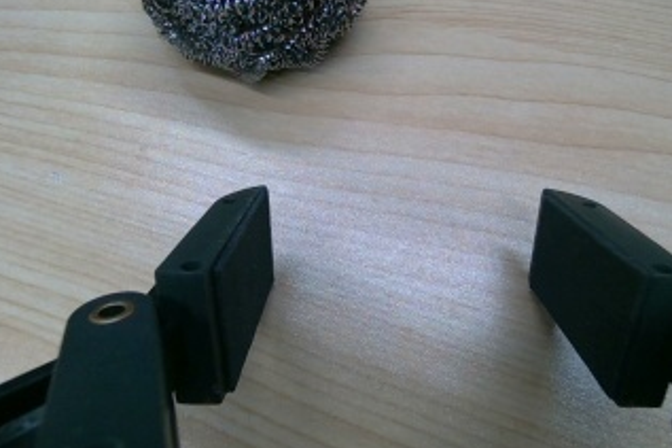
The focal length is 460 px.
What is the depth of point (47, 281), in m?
0.108
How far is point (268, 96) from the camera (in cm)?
13.5
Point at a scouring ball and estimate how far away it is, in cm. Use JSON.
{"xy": [253, 9], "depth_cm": 11.3}
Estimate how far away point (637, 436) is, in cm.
9.4
